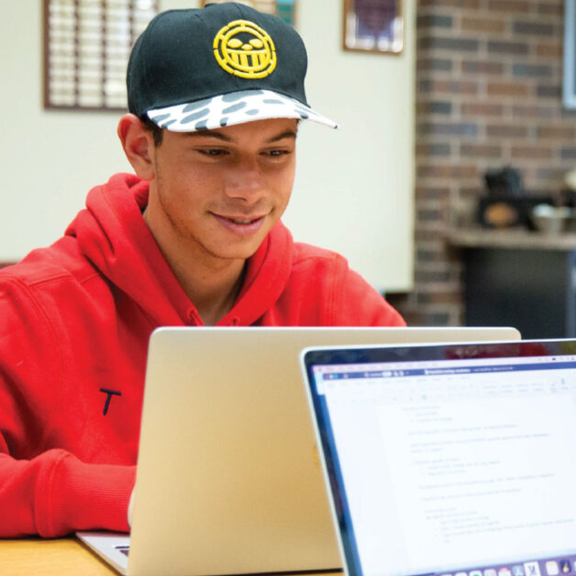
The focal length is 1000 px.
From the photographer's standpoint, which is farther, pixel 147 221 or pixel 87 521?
pixel 147 221

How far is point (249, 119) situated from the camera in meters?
1.31

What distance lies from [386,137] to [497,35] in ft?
2.11

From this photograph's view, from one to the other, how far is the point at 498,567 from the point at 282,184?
2.45 feet

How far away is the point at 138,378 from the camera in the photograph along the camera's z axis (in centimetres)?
148

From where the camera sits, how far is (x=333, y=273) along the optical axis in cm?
169

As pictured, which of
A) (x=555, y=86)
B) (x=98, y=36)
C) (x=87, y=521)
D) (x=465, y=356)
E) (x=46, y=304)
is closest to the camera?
(x=465, y=356)

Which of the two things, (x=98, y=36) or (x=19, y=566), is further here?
(x=98, y=36)

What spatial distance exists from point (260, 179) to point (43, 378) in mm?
418

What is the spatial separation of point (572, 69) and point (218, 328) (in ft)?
12.1

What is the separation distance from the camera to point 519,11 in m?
4.20

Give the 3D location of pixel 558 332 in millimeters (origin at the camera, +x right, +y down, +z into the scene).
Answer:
(1010, 165, 3749)

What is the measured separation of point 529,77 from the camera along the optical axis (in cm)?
424

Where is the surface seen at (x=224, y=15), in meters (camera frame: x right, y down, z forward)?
(-0.09, -0.38, 1.39)

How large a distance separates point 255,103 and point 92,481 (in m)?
0.53

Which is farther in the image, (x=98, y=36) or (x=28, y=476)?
(x=98, y=36)

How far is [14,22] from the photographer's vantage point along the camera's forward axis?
3446mm

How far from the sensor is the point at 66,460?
1.20 m

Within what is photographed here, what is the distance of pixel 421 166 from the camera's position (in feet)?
13.5

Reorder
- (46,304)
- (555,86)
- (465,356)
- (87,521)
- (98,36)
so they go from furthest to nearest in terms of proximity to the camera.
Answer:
(555,86)
(98,36)
(46,304)
(87,521)
(465,356)

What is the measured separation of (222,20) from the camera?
1.38 m

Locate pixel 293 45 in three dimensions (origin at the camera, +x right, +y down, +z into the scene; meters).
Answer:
(0.01, -0.35, 1.44)

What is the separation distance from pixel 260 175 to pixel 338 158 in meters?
2.58
